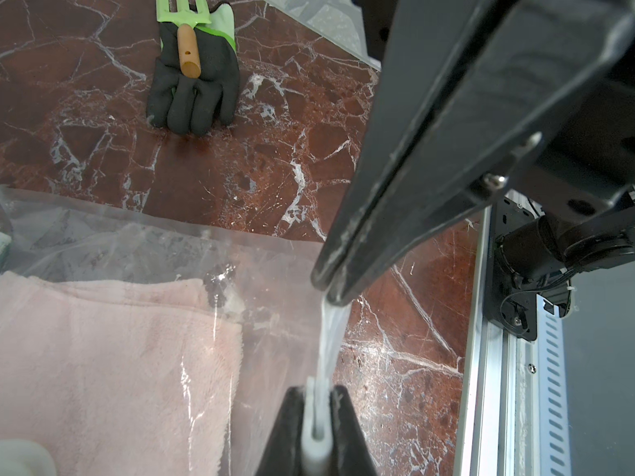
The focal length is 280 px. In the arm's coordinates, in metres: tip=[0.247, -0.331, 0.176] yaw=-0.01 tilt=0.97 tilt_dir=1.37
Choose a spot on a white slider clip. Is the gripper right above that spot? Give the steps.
White slider clip: pixel (315, 451)
Where the gripper would land: (317, 399)
Offset right in the picture ≈ -0.007 m
Offset up in the picture ≈ -0.010 m
Picture right, in the arm's axes = (cos(yaw), sin(yaw)) = (cos(-0.01), sin(-0.01)) = (1.000, -0.010)
Picture up, in the arm's axes = (-sin(yaw), cos(yaw)) = (0.010, 1.000)
Move = offset right × picture right + offset up × picture up = -0.007 × (1.000, -0.010) + (-0.010) × (0.010, 1.000) = (-0.007, -0.010) m
Goal = tip + move = (0.247, -0.331) + (-0.007, -0.010) = (0.240, -0.341) m
Distance to move = √((-0.007)² + (-0.010)²) = 0.012 m
Lined up (within 0.02 m)? 0.012 < 0.02, so yes
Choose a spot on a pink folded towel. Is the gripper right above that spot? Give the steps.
Pink folded towel: pixel (74, 361)
Where the gripper would land: (317, 399)
Offset right in the picture ≈ -0.131 m
Offset up in the picture ≈ 0.021 m
Picture right, in the arm's axes = (cos(yaw), sin(yaw)) = (cos(-0.01), sin(-0.01)) = (1.000, -0.010)
Picture up, in the arm's axes = (-sin(yaw), cos(yaw)) = (0.010, 1.000)
Move = offset right × picture right + offset up × picture up = -0.131 × (1.000, -0.010) + 0.021 × (0.010, 1.000) = (-0.131, 0.022) m
Goal = tip + move = (0.247, -0.331) + (-0.131, 0.022) = (0.116, -0.309) m
Distance to move = √((-0.131)² + 0.022²) = 0.133 m
Lined up (within 0.02 m)? 0.133 ≥ 0.02, so no
